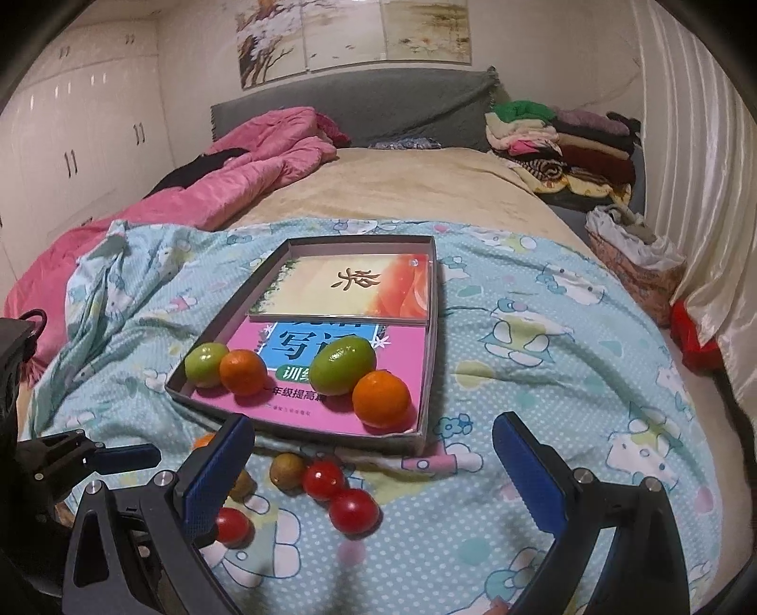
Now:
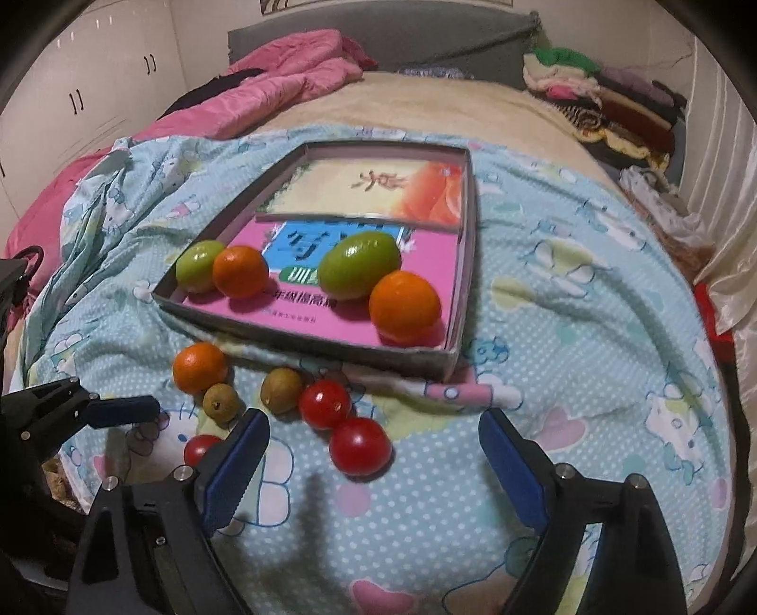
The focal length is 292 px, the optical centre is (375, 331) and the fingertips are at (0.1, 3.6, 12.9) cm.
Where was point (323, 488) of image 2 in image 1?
[326, 546]
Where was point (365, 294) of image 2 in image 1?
[348, 390]
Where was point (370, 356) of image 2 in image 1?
[356, 442]
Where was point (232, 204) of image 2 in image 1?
[227, 305]
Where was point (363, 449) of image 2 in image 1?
[357, 513]
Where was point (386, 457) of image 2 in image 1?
[375, 518]
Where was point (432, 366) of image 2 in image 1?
[407, 446]
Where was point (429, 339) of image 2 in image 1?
[402, 424]
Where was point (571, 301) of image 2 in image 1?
[528, 370]
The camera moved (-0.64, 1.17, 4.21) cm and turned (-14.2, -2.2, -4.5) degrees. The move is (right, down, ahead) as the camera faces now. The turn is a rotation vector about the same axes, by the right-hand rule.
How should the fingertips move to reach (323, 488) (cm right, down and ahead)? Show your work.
In image 1: (326, 546)
Lens distortion: too large to triangulate
Depth ≈ 13.6 cm
Right of the camera ≈ -2.7 cm
Down from the camera ≈ 8.3 cm
From the fingertips = (right, down, depth) - fingertips = (-2.7, 8.3, 13.6) - (0.1, 3.6, 12.9) = (-2.8, 4.7, 0.7) cm
Between the fingers? no
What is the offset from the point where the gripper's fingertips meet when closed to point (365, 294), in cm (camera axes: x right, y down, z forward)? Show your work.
In image 1: (348, 390)
Lens distortion: too large to triangulate
Depth ≈ 17.2 cm
Right of the camera = (x - centre x) * depth / focal length = (365 - 375) * 17.2 / 292 = -0.6 cm
Down from the camera = (y - centre y) * depth / focal length = (294 - 331) * 17.2 / 292 = -2.2 cm
From the fingertips = (right, down, depth) - fingertips = (-0.6, -2.2, 17.2) - (0.1, 3.6, 12.9) = (-0.7, -5.8, 4.3) cm
Between the fingers? no
